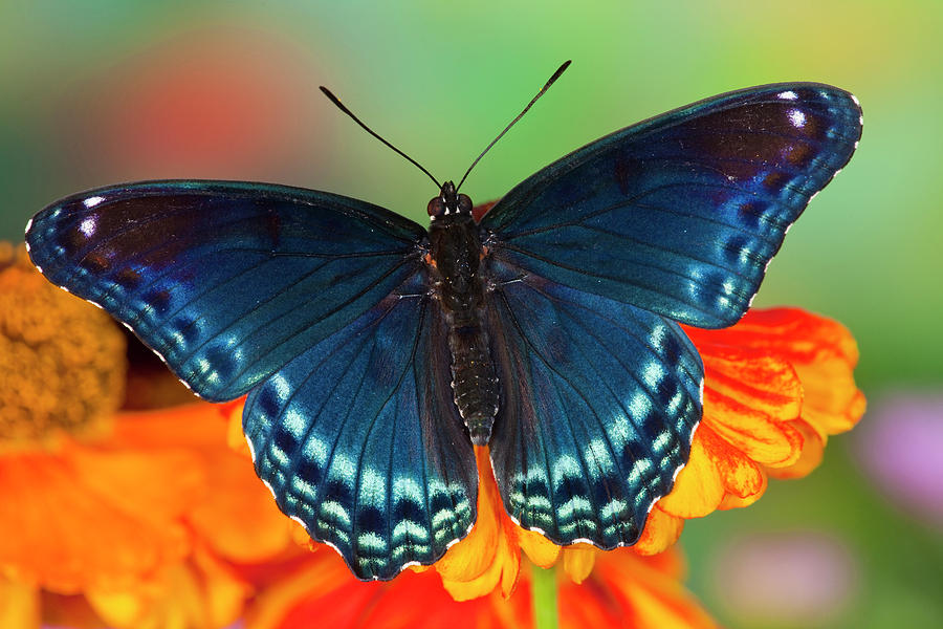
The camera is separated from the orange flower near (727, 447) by 161 mm.
